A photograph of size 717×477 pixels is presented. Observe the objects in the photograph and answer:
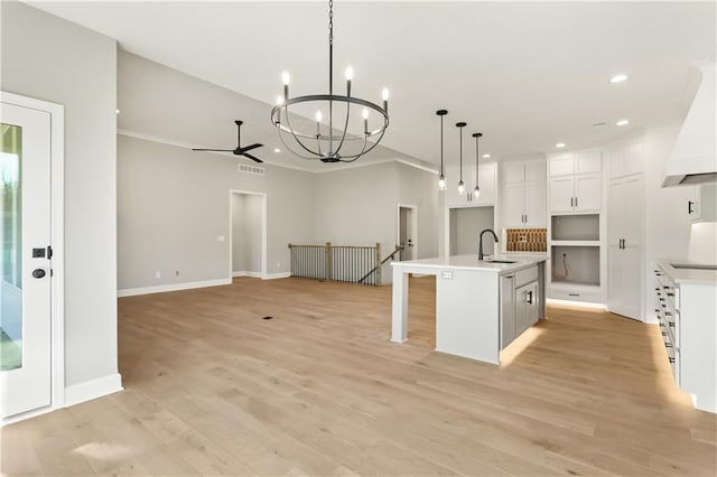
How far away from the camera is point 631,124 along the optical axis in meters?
4.82

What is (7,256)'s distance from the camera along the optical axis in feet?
7.50

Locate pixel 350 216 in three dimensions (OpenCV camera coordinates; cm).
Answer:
(-23, -59, 944)

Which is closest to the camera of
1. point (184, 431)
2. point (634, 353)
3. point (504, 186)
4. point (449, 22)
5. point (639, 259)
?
point (184, 431)

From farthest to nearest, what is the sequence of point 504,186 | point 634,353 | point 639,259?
point 504,186
point 639,259
point 634,353

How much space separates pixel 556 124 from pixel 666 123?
1.41 meters

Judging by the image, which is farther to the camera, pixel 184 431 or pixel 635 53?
pixel 635 53

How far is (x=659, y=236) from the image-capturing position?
4832mm

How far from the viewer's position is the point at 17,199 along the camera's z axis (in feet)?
7.54

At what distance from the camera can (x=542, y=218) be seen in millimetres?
6688

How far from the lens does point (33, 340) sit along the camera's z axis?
234cm

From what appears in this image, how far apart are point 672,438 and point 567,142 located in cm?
487

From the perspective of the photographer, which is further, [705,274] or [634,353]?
[634,353]

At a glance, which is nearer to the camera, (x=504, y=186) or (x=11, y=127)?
(x=11, y=127)

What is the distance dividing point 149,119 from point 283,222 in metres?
4.31

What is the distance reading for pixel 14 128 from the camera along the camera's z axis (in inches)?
89.9

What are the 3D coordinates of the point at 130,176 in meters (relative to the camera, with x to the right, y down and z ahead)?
(-4.37, -1.19, 6.65)

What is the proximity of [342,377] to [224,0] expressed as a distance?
295 cm

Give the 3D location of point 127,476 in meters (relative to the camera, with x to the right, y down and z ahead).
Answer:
(-1.16, 1.20, 1.75)

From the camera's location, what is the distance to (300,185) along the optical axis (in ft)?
32.6

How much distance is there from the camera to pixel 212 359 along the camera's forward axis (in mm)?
3371

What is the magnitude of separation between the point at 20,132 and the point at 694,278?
4.82m

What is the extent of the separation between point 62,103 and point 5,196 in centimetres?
74
